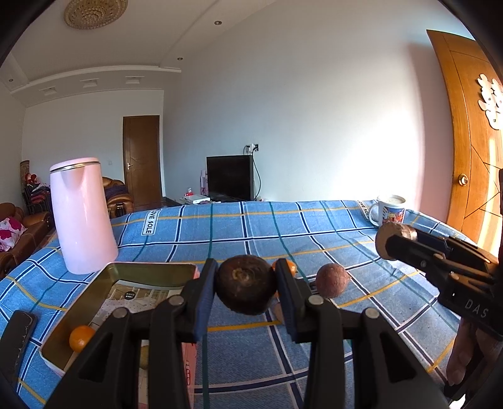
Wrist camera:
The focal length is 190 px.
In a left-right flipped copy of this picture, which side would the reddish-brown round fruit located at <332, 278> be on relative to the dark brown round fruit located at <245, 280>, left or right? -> Left.
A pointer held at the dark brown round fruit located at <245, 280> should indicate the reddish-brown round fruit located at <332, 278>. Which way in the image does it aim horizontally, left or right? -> Right.
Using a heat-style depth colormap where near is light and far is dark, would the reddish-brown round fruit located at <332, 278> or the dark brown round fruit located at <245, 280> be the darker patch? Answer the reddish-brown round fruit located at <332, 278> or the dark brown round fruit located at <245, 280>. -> The reddish-brown round fruit.
